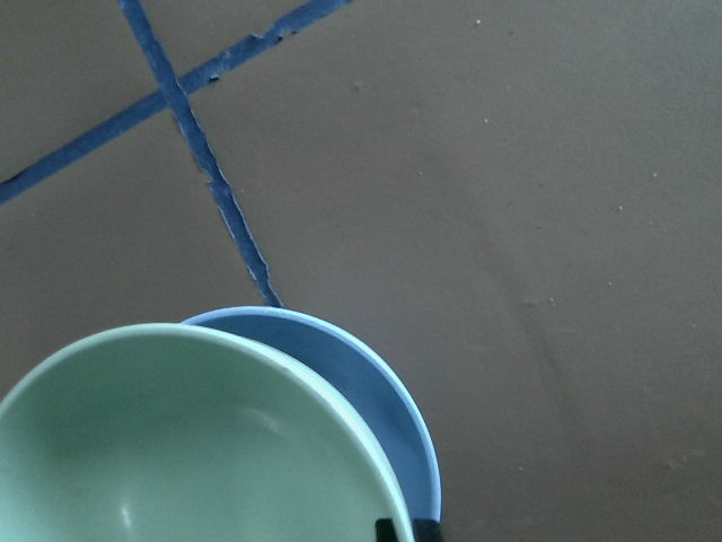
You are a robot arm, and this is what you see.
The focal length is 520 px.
What's the camera depth reading for the spot at pixel <437, 72>, in centimeters? Reply in plain English.
Looks like 23.4 centimetres.
Of the spot at pixel <142, 507> and the spot at pixel <577, 306>, which sits deeper in the scene? Reply in plain English.
I'd go with the spot at pixel <577, 306>.
Tell me the distance between the spot at pixel <223, 224> and the spot at pixel <142, 507>. Answer in centimeters. Reply in plain English.
The distance is about 12.6 centimetres.
58 centimetres: is the spot at pixel <487, 271> farther than that from the camera?
Nope
The spot at pixel <704, 58> is less than 10 centimetres from camera, true?
Nope
What depth does the camera see the spot at pixel <526, 183> at, in centimeters? Reply in plain English.
Close to 23.2 centimetres.
